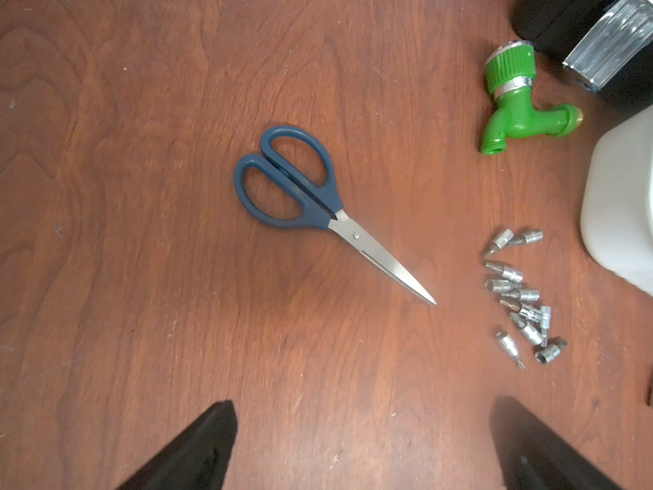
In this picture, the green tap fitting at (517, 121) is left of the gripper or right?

right

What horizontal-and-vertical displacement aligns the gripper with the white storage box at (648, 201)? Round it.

right by 21 cm, then up by 3 cm

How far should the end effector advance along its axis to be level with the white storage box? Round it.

14 cm

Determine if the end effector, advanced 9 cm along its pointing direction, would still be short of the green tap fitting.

yes

